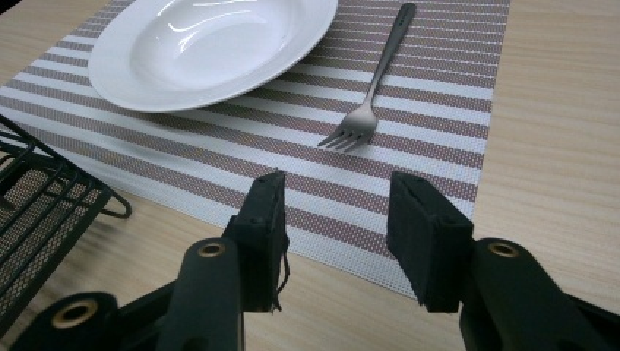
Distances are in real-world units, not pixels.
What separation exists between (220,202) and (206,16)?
21.2 cm

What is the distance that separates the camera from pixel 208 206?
0.656 feet

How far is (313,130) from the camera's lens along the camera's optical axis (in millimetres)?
220

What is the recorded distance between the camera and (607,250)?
14.7cm

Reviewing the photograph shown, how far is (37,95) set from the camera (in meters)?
0.309

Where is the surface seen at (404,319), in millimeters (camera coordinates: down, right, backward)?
(67, 44, -146)

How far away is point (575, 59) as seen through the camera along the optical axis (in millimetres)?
215

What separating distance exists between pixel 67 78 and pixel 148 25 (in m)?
0.104

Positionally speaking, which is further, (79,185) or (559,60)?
(559,60)

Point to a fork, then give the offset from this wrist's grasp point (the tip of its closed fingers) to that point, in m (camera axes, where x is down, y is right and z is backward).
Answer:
(373, 81), offset (-0.074, 0.037, -0.117)

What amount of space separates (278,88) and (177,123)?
3.30 inches

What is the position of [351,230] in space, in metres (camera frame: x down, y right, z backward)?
(0.030, 0.023, -0.175)

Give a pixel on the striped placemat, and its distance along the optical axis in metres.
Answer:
(410,103), 0.218 metres

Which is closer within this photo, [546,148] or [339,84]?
[546,148]

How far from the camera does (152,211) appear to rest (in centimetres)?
20.6

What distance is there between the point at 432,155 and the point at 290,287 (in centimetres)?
11.3

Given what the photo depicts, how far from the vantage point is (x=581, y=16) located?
9.34 inches

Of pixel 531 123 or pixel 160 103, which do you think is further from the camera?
pixel 160 103

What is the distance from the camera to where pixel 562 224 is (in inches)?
6.19
